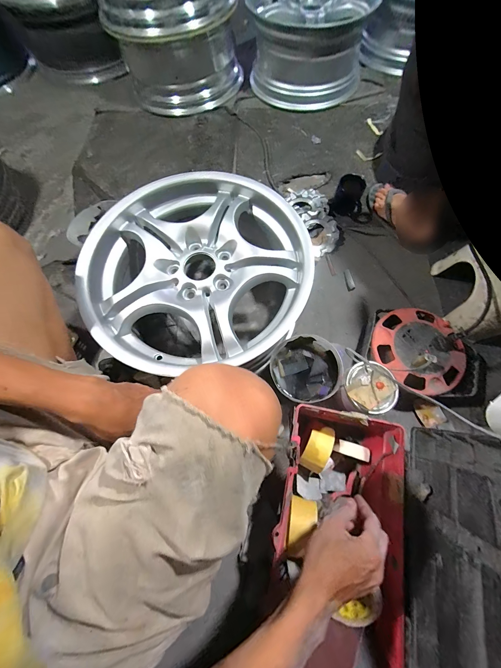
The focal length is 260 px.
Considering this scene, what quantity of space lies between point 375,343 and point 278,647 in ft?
1.632

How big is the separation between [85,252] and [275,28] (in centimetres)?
100.3

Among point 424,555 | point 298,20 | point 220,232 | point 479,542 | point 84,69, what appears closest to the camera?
point 479,542

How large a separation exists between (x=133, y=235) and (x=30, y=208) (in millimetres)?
617

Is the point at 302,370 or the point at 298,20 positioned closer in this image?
the point at 302,370

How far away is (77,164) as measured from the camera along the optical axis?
0.932 metres

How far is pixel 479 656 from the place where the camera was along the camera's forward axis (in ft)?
0.996

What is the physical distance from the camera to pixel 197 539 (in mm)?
184

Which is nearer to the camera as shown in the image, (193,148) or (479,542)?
(479,542)

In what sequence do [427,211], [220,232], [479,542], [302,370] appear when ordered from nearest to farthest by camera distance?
[479,542] → [220,232] → [302,370] → [427,211]

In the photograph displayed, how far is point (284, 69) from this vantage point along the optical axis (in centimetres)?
95.3

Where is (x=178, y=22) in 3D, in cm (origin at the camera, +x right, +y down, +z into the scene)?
(-23.8, -103.4, 77.4)

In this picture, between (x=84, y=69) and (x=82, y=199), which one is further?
(x=84, y=69)

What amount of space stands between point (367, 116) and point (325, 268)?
72.8 centimetres

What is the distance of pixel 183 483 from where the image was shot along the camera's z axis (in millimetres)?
180

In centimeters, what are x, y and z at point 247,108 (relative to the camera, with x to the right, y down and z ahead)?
(-1.1, -91.9, 96.9)

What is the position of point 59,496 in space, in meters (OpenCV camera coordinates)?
(-0.187, 0.157, 0.273)

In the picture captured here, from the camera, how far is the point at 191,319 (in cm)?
50.0

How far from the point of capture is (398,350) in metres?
0.565

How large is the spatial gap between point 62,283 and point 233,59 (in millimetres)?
1118

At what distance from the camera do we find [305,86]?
99.9cm

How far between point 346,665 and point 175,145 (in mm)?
1312

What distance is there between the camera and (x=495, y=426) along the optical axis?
32.2cm
